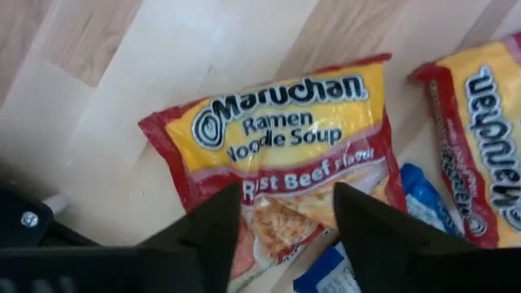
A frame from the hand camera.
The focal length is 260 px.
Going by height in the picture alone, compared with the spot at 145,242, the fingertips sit higher.
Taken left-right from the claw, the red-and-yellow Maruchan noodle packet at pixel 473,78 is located 10 centimetres to the right.
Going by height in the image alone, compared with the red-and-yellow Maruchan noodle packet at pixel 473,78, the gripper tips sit lower.
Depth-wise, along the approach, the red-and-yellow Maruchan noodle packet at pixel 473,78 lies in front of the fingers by 5 centimetres.
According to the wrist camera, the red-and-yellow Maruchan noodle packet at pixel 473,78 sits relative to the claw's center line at 4 centimetres up.
